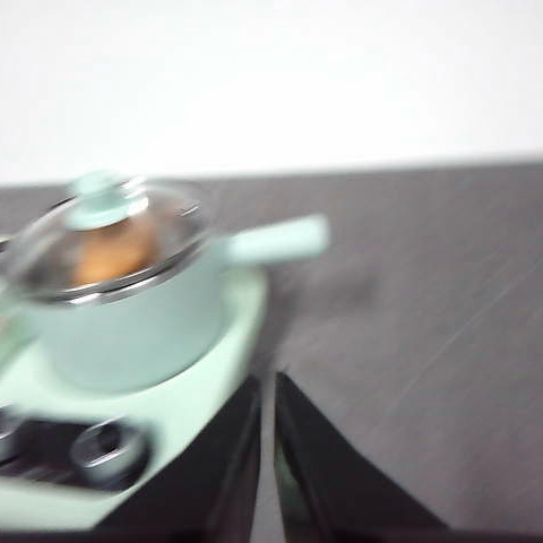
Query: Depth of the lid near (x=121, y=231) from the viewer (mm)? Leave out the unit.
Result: 369
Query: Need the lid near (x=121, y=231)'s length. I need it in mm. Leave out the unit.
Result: 149
